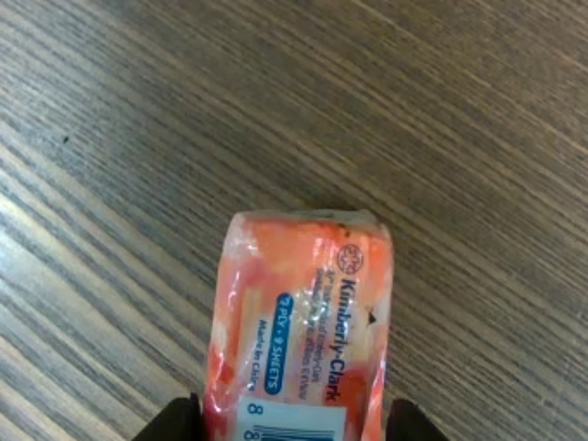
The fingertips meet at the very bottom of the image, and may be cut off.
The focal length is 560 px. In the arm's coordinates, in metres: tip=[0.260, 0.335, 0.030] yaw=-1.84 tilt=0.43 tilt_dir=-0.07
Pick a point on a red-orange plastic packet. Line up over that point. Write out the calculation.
Red-orange plastic packet: pixel (294, 370)
Going straight down, the gripper lands at: (290, 426)
Offset right in the image ~ 0.002 m
Offset up in the image ~ 0.013 m
Image right, in the arm's axes = (cos(yaw), sin(yaw)) = (cos(-1.84), sin(-1.84)) = (-0.266, -0.964)
Image up, in the arm's axes = (-sin(yaw), cos(yaw)) = (0.964, -0.266)
Move = offset right * image right + offset up * image up = 0.002 * (-0.266, -0.964) + 0.013 * (0.964, -0.266) = (0.012, -0.005) m
Goal = tip + move = (0.260, 0.335) + (0.012, -0.005) = (0.272, 0.330) m
Length of the move = sqrt(0.012**2 + (-0.005)**2) = 0.013 m
Lined up before the move (within 0.02 m)? 0.013 < 0.02, so yes
